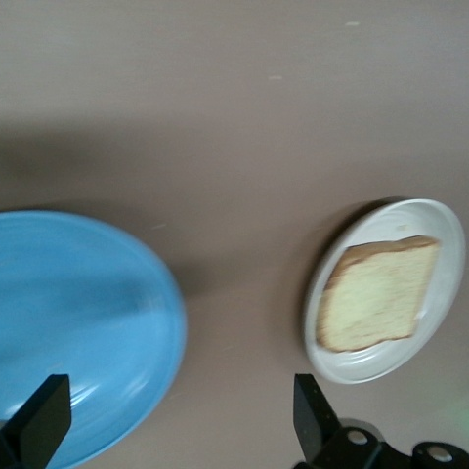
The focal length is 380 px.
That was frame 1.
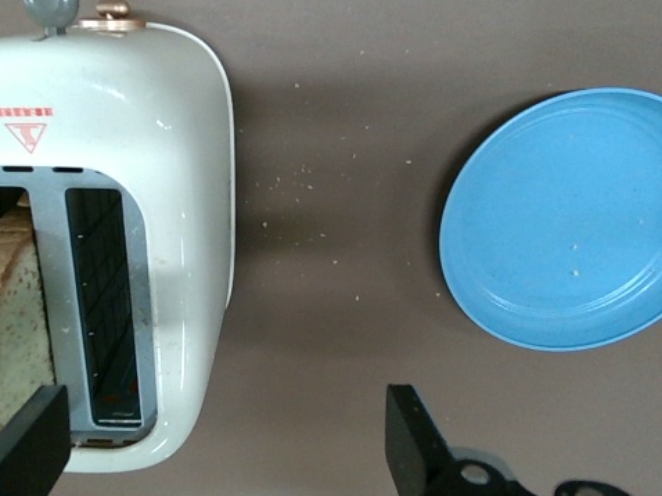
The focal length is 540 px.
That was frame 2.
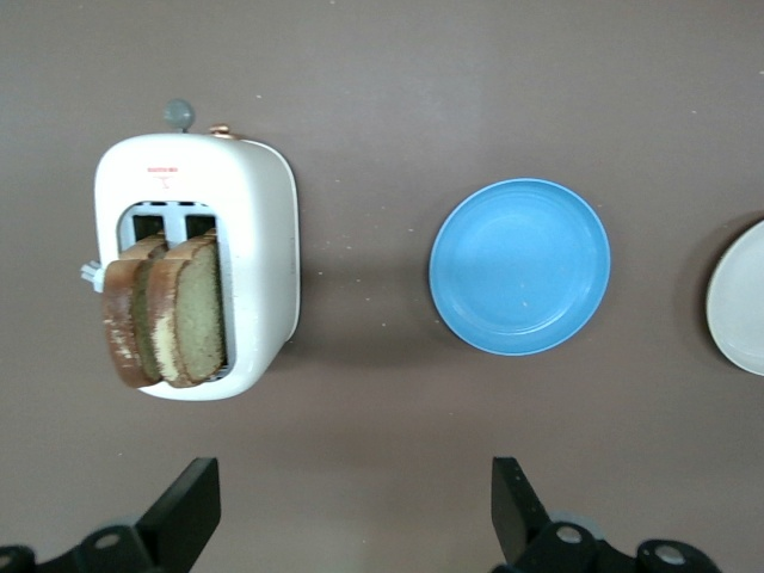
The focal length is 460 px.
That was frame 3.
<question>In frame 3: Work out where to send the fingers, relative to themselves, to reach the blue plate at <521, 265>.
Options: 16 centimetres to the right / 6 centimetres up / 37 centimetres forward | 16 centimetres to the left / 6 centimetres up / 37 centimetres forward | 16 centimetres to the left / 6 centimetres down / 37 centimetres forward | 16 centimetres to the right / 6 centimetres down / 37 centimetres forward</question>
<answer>16 centimetres to the right / 6 centimetres up / 37 centimetres forward</answer>
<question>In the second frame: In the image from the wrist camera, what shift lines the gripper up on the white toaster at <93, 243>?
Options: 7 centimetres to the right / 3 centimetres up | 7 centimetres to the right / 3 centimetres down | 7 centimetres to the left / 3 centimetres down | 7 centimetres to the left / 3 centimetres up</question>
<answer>7 centimetres to the left / 3 centimetres up</answer>
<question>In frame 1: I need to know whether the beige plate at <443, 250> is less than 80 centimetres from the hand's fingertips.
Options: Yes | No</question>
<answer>Yes</answer>
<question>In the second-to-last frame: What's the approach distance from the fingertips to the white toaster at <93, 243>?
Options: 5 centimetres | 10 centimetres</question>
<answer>10 centimetres</answer>
